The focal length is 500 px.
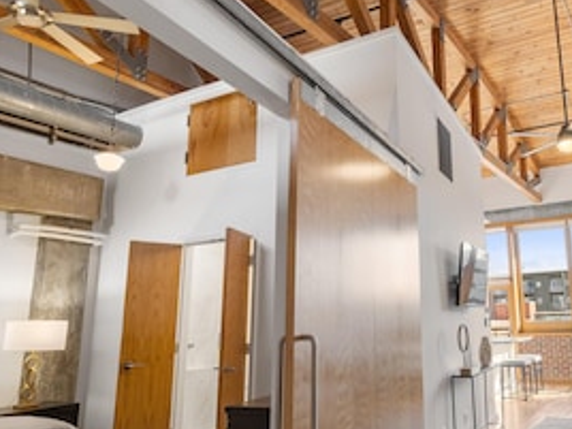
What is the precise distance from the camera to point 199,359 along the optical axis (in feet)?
21.2

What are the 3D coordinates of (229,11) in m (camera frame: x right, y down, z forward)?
(-0.19, -0.83, 2.16)

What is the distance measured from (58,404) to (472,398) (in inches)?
152

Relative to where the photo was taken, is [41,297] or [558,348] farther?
[558,348]

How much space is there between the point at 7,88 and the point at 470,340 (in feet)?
15.8

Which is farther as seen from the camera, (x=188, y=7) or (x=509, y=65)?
(x=509, y=65)

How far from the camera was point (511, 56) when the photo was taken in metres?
5.53

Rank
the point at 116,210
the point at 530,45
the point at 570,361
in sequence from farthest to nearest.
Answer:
the point at 570,361 → the point at 116,210 → the point at 530,45

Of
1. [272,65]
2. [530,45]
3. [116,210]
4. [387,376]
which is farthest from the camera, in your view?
[116,210]

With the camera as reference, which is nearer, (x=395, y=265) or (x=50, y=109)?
(x=395, y=265)

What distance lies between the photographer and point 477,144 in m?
5.68

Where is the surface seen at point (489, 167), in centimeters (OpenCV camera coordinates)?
(287, -65, 655)

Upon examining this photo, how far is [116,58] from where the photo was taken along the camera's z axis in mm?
5189

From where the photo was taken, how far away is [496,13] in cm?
473

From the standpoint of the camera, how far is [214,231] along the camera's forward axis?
5.32 metres

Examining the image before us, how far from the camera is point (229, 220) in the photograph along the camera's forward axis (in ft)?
17.0

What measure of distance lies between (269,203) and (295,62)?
99.6 inches

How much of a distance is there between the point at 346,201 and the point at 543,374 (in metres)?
7.58

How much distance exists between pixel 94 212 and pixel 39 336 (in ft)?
4.72

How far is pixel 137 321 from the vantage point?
17.0 feet

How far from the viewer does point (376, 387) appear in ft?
9.54

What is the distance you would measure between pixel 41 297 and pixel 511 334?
746 centimetres

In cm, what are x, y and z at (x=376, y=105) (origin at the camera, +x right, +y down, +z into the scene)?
(74, -84, 382)
